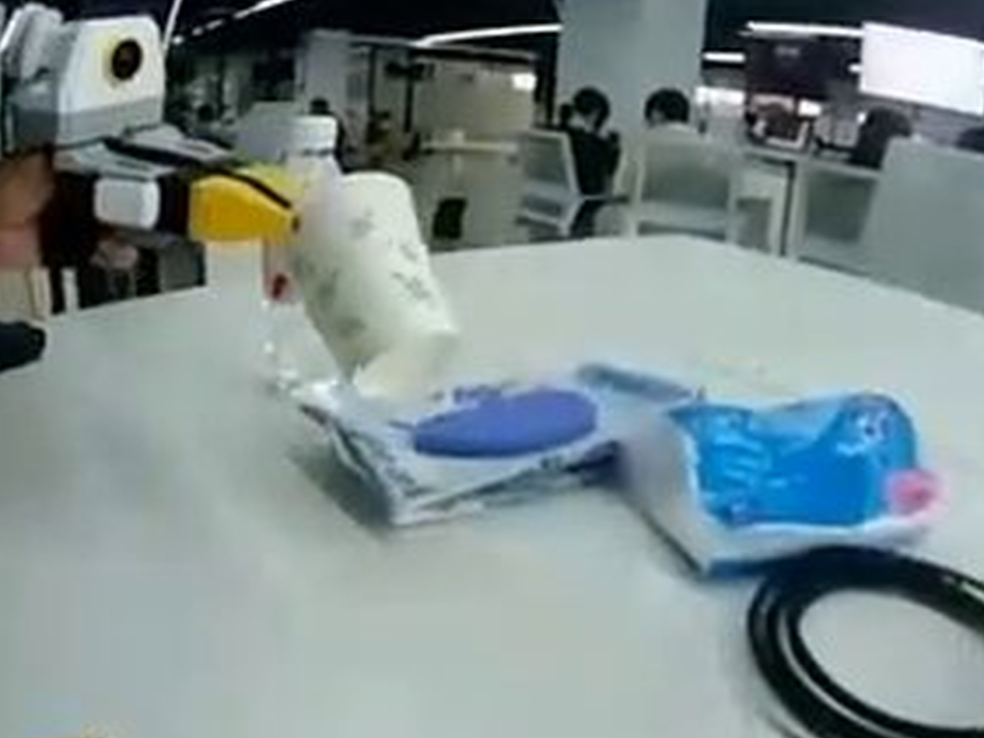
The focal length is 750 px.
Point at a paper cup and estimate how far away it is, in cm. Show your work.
Location: (376, 306)
Endpoints: (306, 307), (429, 266)
Span in pixels = sqrt((429 - 306)**2 + (307 - 266)**2) = 130 px
Real span ~ 5.9 cm
Distance from the camera = focal length * real span / span in pixels = 750 * 5.9 / 130 = 34.0 cm
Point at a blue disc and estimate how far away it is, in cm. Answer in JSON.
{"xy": [530, 421], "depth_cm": 41.7}
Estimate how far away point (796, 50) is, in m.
3.363
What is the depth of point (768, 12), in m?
4.990
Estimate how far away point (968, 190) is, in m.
1.212
